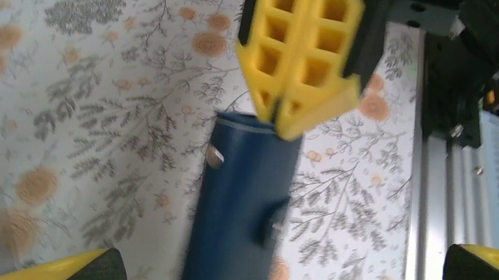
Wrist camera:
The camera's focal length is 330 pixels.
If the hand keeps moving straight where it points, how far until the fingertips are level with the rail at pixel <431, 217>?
19.1cm

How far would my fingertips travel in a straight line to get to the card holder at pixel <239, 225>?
4.0cm

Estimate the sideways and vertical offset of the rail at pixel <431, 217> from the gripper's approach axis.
15.0cm to the right / 13.8cm down

